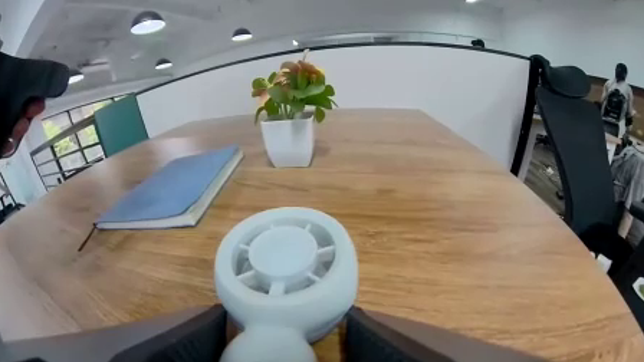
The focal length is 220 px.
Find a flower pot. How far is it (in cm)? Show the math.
Position in the image: (288, 138)
Opposite edges: (265, 146), (313, 139)
Span in pixels = √((313 - 265)² + (146 - 139)²) = 49 px
Physical span ≈ 6.6 cm
Distance = focal length · physical span / span in pixels = 220 · 6.6 / 49 = 29.6 cm
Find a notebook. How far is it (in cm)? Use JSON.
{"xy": [180, 193], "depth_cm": 24.3}
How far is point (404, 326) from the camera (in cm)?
7.1
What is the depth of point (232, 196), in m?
0.249
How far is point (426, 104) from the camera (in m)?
0.679
